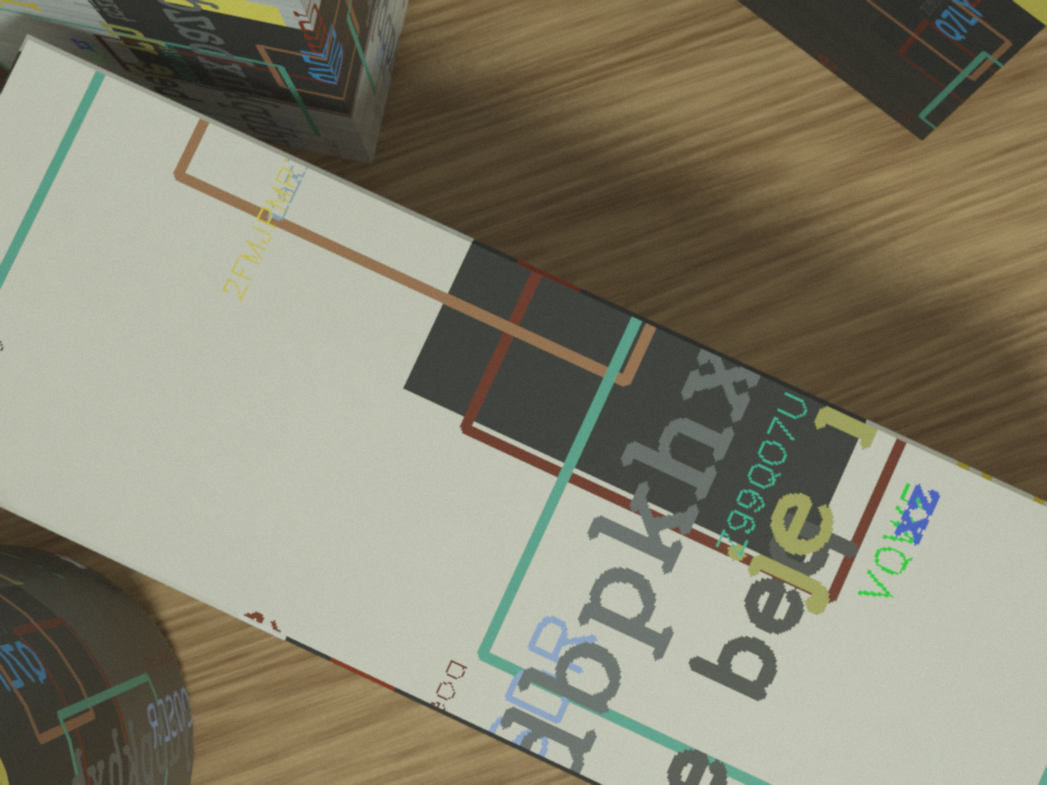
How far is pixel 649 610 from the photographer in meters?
0.222

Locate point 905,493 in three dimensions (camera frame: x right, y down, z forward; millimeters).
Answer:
(55, 14, 224)

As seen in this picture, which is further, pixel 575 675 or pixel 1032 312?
pixel 1032 312

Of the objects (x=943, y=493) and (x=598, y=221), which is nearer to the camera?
(x=943, y=493)

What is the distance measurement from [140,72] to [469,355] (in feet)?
0.267

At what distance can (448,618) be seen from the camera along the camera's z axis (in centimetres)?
22.2

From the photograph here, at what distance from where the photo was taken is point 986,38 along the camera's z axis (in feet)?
0.791

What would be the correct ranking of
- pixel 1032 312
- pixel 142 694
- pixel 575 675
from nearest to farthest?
1. pixel 575 675
2. pixel 142 694
3. pixel 1032 312

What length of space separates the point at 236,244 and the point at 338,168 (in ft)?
0.239

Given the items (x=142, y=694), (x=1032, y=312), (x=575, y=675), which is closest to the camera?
(x=575, y=675)

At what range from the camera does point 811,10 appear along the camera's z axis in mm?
277

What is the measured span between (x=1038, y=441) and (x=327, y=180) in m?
0.146

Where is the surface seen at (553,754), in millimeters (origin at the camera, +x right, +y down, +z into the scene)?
(4, 51, 221)

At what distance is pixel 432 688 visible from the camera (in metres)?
0.222

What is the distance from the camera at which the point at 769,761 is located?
0.221 meters

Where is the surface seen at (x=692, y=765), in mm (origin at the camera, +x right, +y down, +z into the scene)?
(24, 53, 221)

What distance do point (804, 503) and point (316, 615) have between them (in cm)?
7.1

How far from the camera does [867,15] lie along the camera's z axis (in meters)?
0.263

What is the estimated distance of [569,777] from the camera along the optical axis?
0.942ft

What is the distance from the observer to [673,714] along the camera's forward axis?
0.726ft

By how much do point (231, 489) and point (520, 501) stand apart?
1.63 inches
